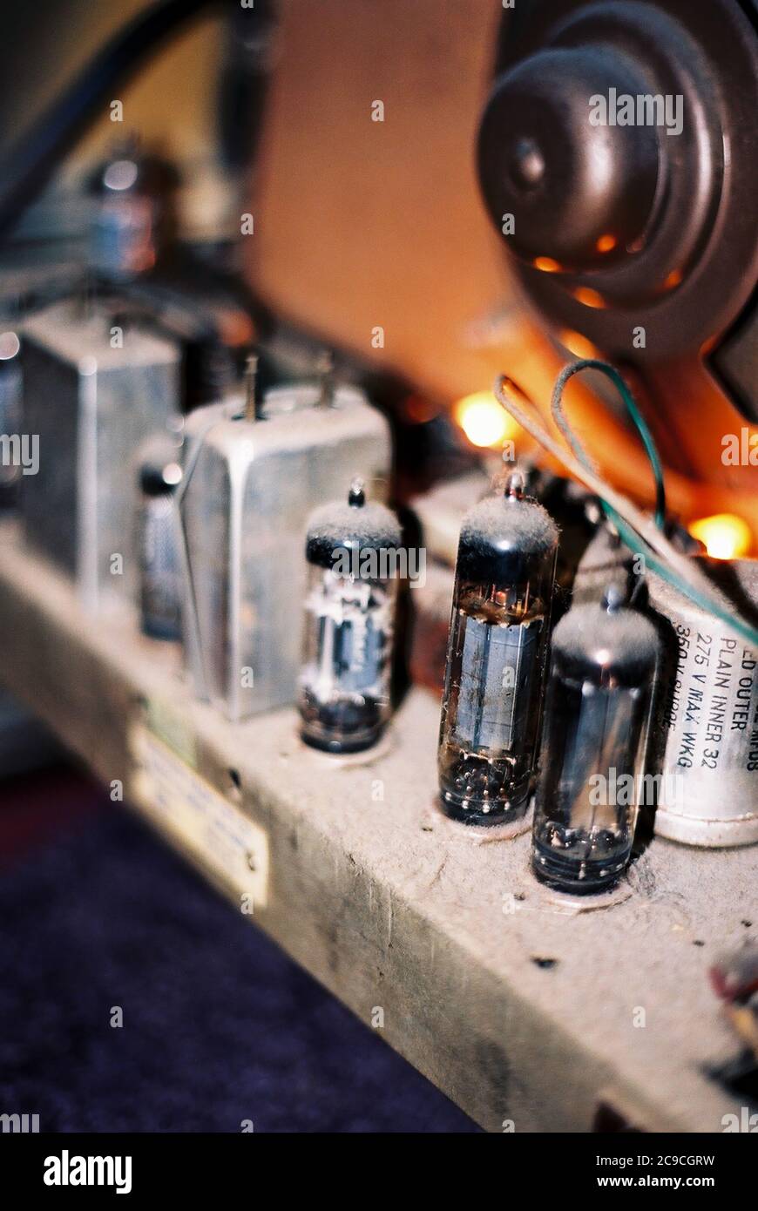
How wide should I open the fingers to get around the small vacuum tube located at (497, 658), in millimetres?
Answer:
I'd put it at 19 millimetres.
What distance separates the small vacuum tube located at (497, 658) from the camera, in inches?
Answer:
Around 14.3 inches.
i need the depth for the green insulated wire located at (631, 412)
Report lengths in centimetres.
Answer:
About 36.8 centimetres.
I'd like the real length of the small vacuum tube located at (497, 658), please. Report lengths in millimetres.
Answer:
I'd guess 69 millimetres.
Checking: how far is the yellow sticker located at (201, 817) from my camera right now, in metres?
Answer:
0.411 metres from the camera.
